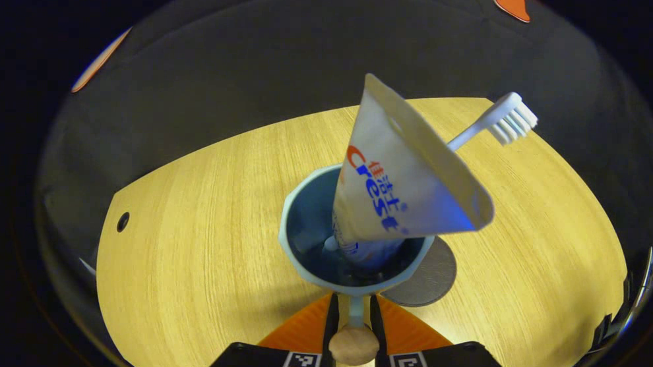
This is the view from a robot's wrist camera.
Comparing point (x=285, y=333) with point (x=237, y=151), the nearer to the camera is point (x=285, y=333).
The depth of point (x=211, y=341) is 18.3 cm.
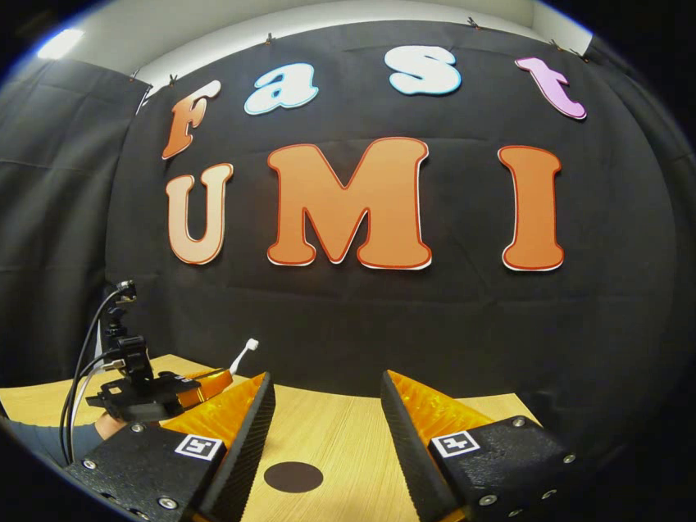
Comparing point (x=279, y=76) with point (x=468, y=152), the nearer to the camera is point (x=468, y=152).
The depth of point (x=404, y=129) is 46.9 cm.
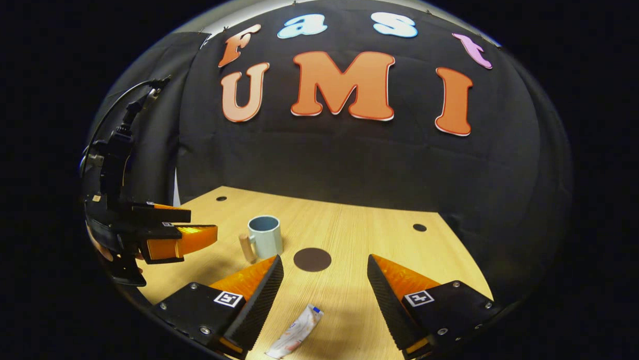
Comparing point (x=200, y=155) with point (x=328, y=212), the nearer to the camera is point (x=328, y=212).
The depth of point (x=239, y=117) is 60.7 cm.
